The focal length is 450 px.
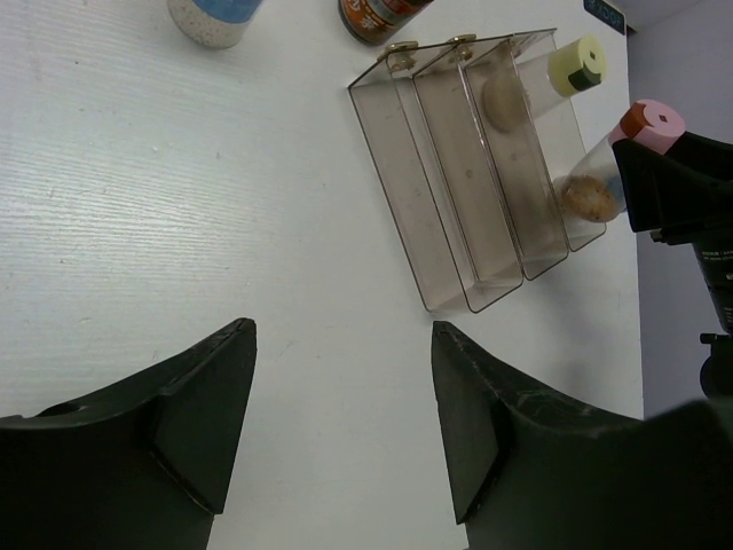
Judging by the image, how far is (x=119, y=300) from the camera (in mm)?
297

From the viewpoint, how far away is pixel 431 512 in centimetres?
42.4

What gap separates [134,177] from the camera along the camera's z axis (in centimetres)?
30.7

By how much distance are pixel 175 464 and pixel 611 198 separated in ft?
1.49

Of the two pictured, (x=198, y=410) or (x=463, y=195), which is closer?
(x=198, y=410)

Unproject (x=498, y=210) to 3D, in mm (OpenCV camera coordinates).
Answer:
(157, -77, 501)

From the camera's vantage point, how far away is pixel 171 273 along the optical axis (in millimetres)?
316

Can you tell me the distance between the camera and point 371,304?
40.4 cm

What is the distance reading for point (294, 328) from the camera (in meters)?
0.36

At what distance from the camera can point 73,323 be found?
0.28m

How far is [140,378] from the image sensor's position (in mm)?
93

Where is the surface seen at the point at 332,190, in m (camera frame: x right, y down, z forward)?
(-0.022, -0.076, 0.390)

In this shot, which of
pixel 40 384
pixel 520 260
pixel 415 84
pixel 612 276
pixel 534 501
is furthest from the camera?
pixel 612 276

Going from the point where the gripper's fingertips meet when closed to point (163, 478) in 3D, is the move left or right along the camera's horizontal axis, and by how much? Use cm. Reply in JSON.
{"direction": "left", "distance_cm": 3.0}

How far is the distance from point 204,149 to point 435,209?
0.23 metres

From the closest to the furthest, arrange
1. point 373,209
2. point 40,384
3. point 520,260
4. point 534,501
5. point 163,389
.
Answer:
point 534,501 < point 163,389 < point 40,384 < point 373,209 < point 520,260

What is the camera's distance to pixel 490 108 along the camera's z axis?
492 millimetres

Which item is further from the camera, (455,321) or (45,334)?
(455,321)

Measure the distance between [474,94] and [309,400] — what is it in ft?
1.20

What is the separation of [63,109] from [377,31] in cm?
26.1

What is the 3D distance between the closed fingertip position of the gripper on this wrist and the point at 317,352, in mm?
229

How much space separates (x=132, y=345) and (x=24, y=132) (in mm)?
148

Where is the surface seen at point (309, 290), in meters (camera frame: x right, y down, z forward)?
(-0.040, 0.009, 0.372)

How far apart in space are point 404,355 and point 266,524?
0.18 meters

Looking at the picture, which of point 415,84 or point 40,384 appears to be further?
point 415,84

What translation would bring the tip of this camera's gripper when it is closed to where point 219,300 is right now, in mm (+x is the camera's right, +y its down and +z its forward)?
(-97, -1, 183)

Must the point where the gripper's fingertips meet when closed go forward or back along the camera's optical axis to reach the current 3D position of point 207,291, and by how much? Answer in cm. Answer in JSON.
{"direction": "forward", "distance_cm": 17.9}
